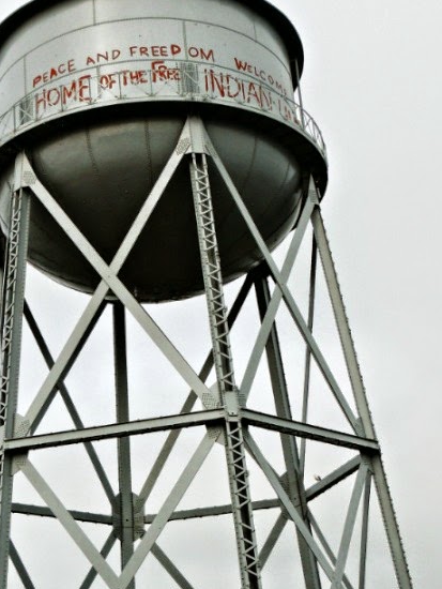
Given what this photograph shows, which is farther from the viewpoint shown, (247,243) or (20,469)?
(247,243)

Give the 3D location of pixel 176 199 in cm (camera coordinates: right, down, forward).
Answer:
(-86, -180, 2178)

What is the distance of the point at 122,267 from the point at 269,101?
15.1 ft

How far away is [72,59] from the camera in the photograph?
861 inches

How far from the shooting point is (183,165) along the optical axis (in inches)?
828

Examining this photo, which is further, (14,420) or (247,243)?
(247,243)

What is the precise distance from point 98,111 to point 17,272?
10.9 ft

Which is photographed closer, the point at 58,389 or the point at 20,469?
the point at 20,469

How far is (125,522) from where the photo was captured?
85.2 ft

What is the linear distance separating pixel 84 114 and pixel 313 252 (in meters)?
6.09

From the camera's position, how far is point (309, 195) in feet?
77.2

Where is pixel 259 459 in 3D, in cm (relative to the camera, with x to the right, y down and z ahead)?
(65, 276, 1882)

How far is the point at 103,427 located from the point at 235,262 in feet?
21.0

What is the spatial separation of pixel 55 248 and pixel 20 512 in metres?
5.50

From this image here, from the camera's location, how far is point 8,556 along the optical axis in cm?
1900

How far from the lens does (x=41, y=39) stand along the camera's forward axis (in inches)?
891

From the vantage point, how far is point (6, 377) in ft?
67.8

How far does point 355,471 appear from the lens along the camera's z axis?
22692mm

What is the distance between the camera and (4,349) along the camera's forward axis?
21.0 meters

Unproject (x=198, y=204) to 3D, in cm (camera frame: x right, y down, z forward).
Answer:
(-40, -160, 2022)

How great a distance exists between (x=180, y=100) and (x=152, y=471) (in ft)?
30.6
